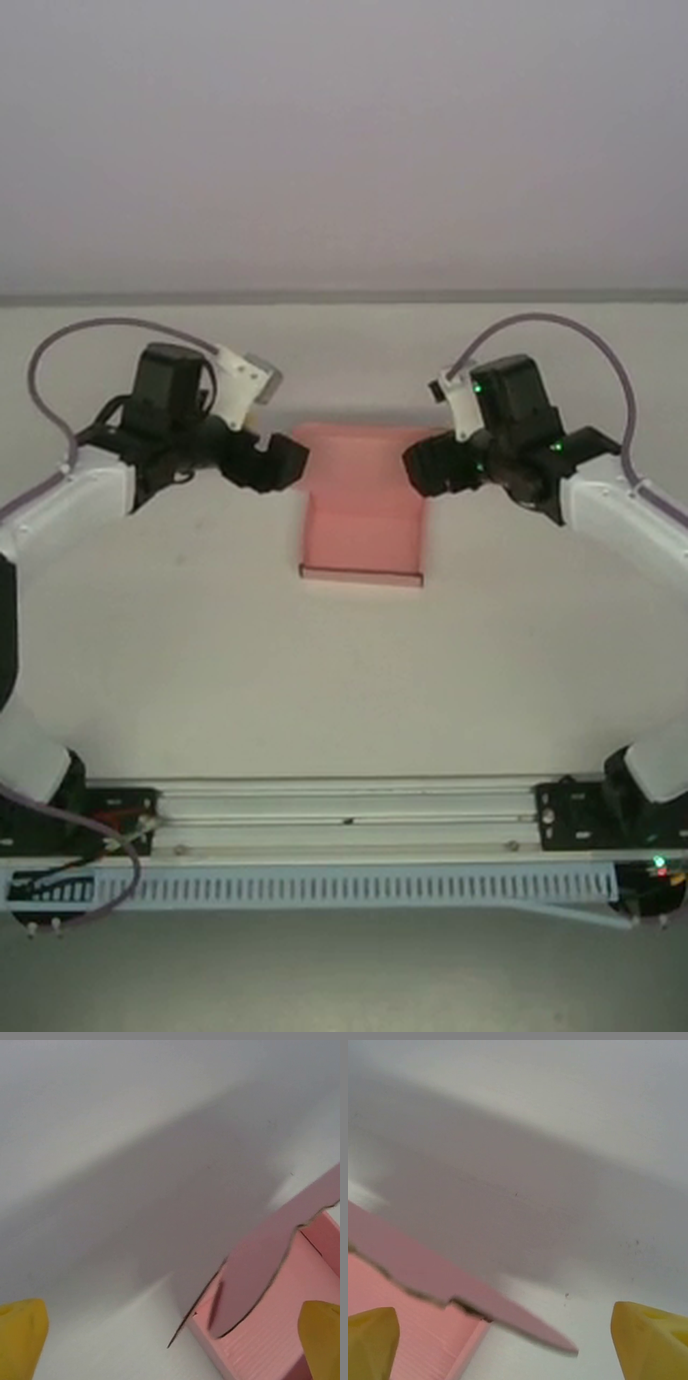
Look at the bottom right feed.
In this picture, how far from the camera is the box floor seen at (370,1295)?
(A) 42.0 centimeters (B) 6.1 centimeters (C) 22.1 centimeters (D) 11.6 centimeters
(C)
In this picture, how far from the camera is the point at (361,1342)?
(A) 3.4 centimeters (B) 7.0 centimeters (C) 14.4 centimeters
(B)
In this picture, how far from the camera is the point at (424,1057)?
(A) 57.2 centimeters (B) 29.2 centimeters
(B)
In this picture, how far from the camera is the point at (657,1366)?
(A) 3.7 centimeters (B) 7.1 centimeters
(B)
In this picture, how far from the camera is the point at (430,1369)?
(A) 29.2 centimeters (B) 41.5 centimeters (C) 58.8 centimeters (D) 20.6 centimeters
(D)
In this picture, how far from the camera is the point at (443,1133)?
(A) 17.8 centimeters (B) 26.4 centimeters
(B)
